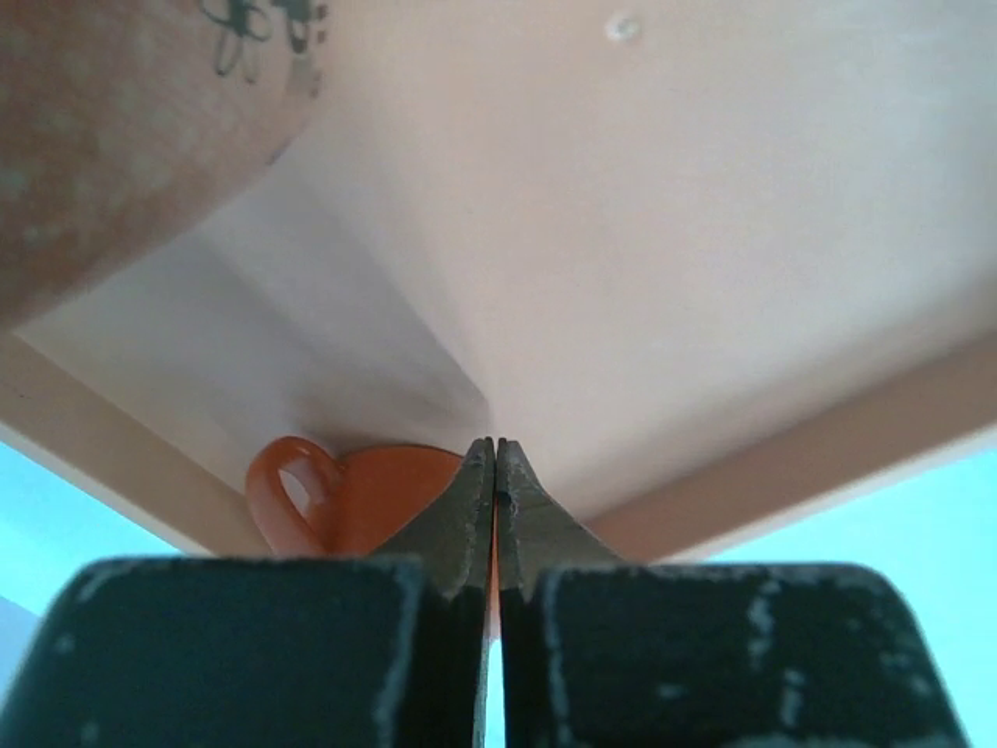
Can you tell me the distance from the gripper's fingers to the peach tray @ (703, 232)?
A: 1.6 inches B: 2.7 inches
B
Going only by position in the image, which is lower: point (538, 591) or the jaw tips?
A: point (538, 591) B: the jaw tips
A
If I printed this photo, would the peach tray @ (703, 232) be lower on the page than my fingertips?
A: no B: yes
A
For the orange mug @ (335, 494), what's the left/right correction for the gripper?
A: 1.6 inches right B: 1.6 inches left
B
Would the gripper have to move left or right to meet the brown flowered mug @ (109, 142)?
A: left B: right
A
